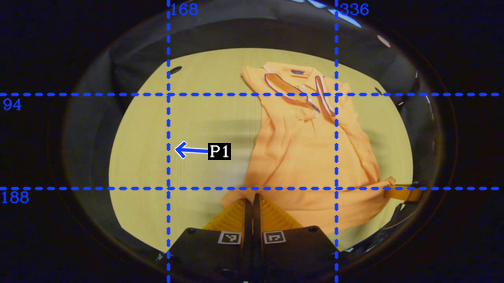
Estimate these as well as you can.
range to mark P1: 0.241 m
